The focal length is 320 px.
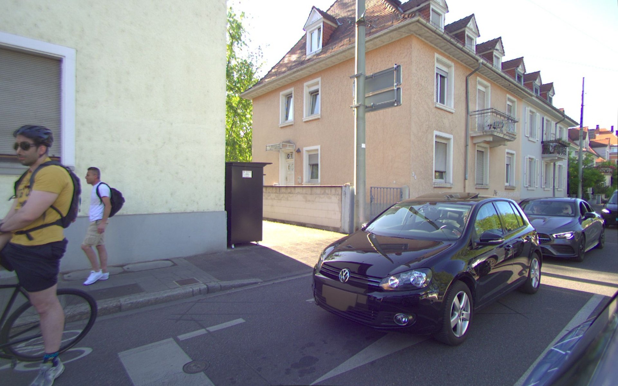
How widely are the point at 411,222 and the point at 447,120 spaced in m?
10.2

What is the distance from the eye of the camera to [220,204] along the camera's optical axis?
7168mm

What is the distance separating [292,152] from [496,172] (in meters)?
11.3

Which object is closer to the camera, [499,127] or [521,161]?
[499,127]

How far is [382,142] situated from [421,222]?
806 centimetres

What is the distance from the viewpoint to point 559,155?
23.1m

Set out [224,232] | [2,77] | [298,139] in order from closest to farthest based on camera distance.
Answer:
[2,77] → [224,232] → [298,139]

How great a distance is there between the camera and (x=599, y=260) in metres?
6.99

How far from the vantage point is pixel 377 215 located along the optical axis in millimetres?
4775

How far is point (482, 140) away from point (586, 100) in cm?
2450

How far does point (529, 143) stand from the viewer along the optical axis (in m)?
21.2

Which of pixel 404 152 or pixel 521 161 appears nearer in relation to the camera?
pixel 404 152

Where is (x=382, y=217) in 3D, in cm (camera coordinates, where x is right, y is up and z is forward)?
(117, -41, 479)

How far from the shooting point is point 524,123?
2040cm

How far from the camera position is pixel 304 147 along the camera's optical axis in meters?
16.9

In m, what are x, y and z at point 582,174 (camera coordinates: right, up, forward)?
(26.95, 1.40, 31.00)

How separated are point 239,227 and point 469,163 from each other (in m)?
12.1

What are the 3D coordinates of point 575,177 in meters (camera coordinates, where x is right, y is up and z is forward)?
(26.36, 1.16, 31.10)

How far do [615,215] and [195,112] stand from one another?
17.7 m

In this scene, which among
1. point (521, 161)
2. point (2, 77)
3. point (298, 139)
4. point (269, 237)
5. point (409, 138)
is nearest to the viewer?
point (2, 77)

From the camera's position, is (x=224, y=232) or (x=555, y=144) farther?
(x=555, y=144)

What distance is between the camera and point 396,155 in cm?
1261

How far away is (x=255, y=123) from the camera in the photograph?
20730 millimetres
